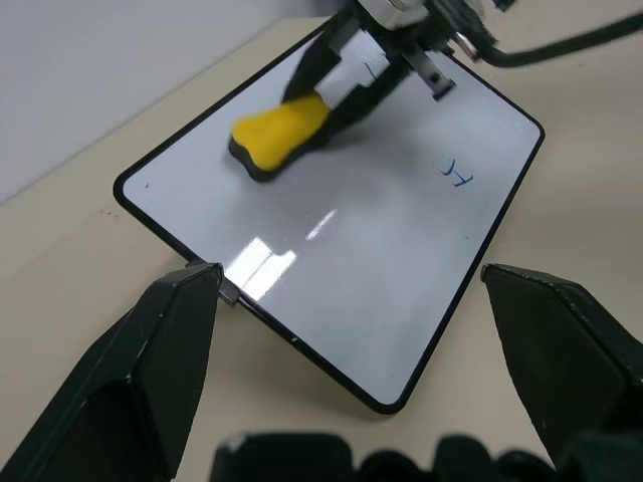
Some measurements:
In this image, which is closer: the surface at column 557, row 303 or the surface at column 249, row 112?

surface at column 557, row 303

So how far away from us is the surface at column 143, row 315 in this picture? (in metres) Number only.

0.068

Range to the surface at column 500, row 150? (in metres) Number only.

0.301

Is the surface at column 317, row 69 less than 0.4 metres out from the lens?

Yep

Give the 3D distance separating the surface at column 391, row 228 and the surface at column 249, row 112. (in metres) Number only.

0.112

does the surface at column 391, row 228 sit further than 0.6 metres away from the lens

Nope

Can you tell how far the surface at column 409, row 277 is from the camera? (in metres) Number only.

0.239

Now find how far the surface at column 317, row 69 is from the surface at column 500, row 150. (in metres) Number only.

0.157

